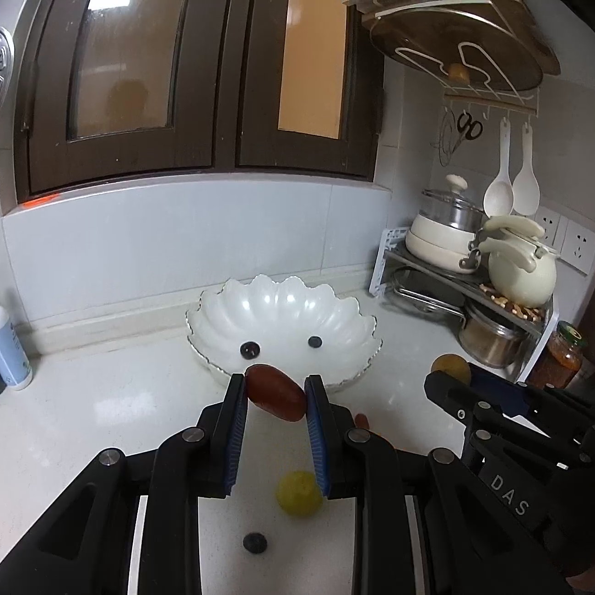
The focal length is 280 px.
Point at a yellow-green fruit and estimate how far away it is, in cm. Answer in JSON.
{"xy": [298, 493], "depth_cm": 21.5}
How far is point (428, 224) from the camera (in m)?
0.483
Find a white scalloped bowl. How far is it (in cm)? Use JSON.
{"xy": [279, 300], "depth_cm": 52.2}
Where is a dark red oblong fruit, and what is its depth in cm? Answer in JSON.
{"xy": [275, 399], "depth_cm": 11.3}
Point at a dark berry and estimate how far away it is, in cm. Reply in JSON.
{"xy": [255, 543], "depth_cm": 19.0}
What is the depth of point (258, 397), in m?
0.115
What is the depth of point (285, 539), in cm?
20.4
